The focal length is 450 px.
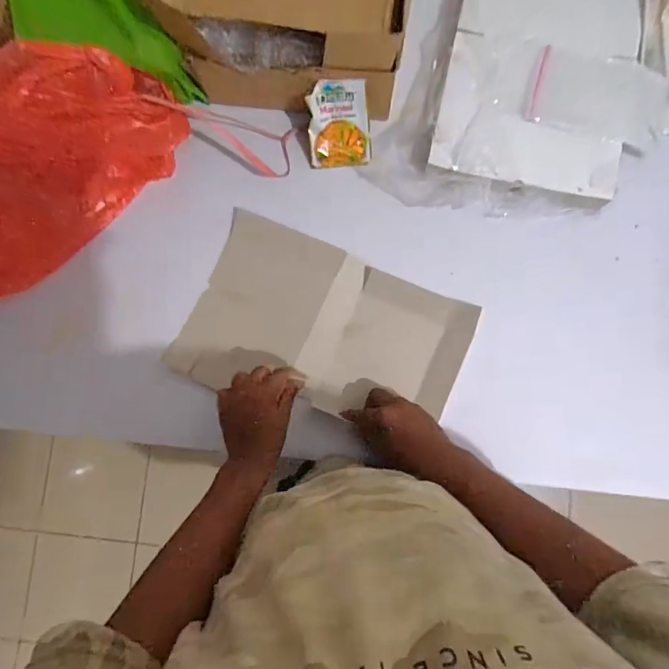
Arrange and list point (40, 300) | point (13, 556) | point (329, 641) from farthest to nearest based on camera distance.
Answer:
point (13, 556) → point (40, 300) → point (329, 641)

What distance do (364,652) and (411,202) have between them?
1.791 feet

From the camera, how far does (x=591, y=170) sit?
574mm

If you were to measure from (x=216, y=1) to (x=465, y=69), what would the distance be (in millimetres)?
322

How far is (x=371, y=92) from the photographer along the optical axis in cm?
60.8

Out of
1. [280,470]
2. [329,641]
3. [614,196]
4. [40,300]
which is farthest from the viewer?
[40,300]

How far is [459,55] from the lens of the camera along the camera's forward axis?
0.60 meters

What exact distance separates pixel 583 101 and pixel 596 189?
0.12 metres

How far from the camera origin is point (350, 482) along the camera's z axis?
14.00 inches

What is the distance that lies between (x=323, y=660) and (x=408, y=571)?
2.77 inches

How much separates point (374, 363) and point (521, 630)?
1.306 ft

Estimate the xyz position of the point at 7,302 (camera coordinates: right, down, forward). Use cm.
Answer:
(-51.6, -5.0, 69.6)

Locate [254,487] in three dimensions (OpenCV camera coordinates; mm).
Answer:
(-84, 161, 467)

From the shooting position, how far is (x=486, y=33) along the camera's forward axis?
59.9 cm

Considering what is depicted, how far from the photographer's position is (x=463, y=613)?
0.21 m

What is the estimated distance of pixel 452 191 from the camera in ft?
1.95

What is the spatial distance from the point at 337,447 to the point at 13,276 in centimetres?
56.2

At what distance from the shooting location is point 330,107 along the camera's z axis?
57.0 cm

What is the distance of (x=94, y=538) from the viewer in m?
1.30

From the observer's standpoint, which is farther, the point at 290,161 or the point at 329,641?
the point at 290,161

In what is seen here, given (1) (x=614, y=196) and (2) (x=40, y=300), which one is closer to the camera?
(1) (x=614, y=196)

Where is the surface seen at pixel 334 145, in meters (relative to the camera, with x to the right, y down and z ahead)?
(0.000, -0.256, 0.606)

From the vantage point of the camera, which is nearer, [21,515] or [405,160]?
[405,160]
